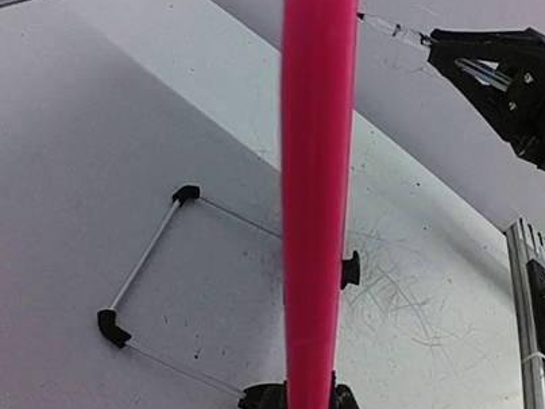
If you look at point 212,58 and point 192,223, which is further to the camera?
point 212,58

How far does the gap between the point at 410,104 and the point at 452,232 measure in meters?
0.208

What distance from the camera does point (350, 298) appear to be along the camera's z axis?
1.317 feet

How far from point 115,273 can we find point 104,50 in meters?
0.267

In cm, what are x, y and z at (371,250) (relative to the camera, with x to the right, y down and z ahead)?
(10.2, 4.8, 46.7)

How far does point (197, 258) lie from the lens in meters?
0.345

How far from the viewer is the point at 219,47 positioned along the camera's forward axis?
58.6cm

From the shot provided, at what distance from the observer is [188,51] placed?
53.6cm

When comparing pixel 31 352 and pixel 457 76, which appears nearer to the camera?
pixel 31 352

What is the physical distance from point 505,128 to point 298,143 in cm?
26.8

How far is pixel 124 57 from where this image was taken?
1.510 feet

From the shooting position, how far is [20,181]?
0.299 meters

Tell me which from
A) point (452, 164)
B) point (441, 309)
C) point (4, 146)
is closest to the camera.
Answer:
point (4, 146)

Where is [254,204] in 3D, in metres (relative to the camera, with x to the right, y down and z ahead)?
(-0.017, 0.000, 0.420)

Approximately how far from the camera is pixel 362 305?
404 mm

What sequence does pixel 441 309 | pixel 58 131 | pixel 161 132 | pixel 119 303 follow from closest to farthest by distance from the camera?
1. pixel 119 303
2. pixel 58 131
3. pixel 161 132
4. pixel 441 309

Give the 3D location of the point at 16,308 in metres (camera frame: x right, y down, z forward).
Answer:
(-0.153, 0.064, 0.243)

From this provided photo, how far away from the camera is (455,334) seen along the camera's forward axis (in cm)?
44.7

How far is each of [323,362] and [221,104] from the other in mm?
460

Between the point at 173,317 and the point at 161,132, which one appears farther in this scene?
the point at 161,132

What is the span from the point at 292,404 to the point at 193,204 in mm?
320

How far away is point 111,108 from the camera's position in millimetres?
400
